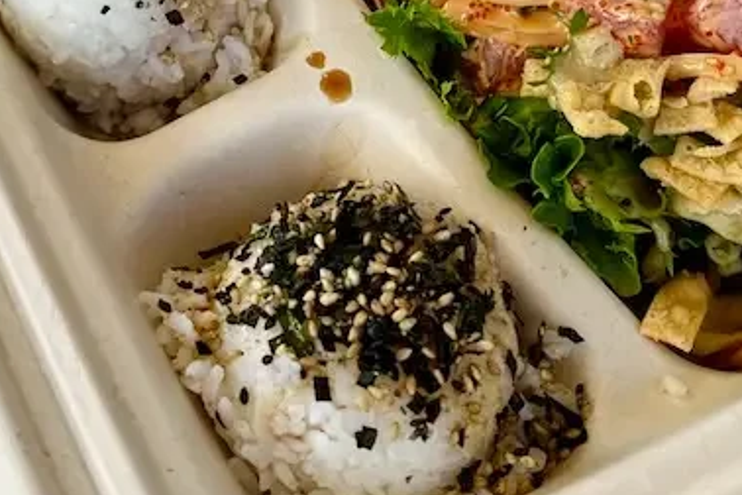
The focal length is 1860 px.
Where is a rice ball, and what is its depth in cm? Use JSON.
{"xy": [366, 366], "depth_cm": 33.4}
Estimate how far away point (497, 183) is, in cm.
37.1
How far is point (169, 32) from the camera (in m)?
0.392
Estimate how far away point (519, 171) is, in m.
0.375
